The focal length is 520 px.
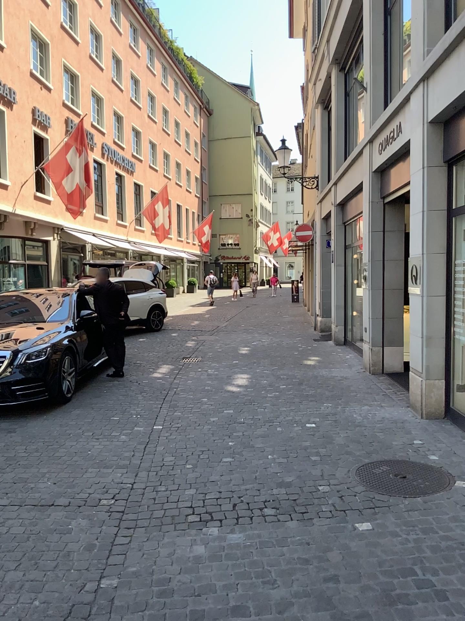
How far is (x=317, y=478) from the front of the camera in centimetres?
398

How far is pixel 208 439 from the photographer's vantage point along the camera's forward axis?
4.92m

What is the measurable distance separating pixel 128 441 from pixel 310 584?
2.63 meters

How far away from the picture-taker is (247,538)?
310 centimetres

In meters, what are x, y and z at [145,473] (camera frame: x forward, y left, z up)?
(4.14, 0.71, -1.32)

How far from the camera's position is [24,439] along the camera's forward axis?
4.91 meters

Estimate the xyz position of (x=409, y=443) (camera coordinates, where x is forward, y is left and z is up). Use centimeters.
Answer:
(464, -158, -121)

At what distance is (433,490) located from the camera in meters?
3.68

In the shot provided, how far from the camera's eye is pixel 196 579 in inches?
107

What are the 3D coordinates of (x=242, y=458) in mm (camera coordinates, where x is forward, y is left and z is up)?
(4414, -74, -1278)

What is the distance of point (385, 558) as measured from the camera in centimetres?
285

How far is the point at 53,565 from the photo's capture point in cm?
287

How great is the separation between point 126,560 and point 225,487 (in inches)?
42.5

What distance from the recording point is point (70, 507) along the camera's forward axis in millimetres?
3568
